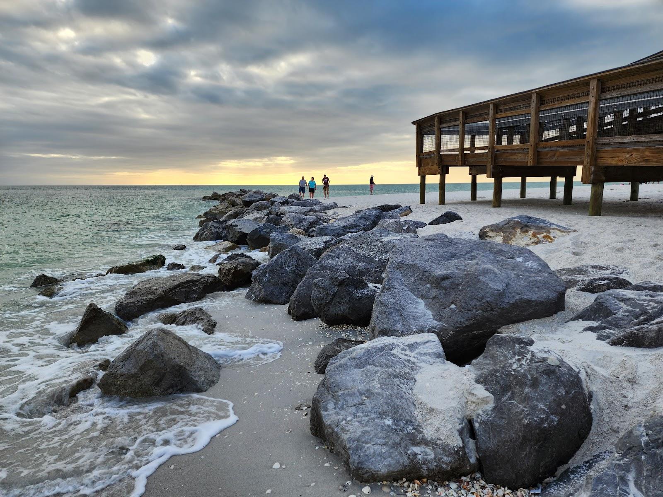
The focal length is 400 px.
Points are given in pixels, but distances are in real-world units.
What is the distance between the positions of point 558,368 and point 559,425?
342 millimetres

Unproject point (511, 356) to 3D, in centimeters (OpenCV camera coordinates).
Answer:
(121, 73, 271)

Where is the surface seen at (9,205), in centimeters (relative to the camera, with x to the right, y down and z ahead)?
(-3528, -474, 4400)

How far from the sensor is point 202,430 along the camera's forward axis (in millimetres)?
3123

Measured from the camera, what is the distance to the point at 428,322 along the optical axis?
3.54 meters

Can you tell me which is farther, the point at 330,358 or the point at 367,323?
the point at 367,323

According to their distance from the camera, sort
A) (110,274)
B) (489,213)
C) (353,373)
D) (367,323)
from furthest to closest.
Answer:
1. (489,213)
2. (110,274)
3. (367,323)
4. (353,373)

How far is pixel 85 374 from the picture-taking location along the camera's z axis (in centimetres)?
421

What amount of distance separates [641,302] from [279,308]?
4.34 metres

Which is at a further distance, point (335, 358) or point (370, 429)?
point (335, 358)

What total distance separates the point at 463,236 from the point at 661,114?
8.81m

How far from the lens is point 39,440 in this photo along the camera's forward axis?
3.18 metres

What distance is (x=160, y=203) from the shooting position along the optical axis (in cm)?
4497

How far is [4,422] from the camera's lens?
3.49 meters

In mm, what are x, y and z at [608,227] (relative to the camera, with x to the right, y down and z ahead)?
(5047, -389, 7320)

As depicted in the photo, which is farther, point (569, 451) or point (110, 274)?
point (110, 274)

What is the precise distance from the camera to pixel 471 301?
350 cm

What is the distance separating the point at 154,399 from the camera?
364 cm

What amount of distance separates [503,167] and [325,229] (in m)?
6.04

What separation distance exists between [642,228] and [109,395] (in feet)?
27.2

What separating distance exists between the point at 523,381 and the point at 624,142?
322 inches

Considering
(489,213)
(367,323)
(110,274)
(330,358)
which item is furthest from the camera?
(489,213)

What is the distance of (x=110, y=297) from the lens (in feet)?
24.0
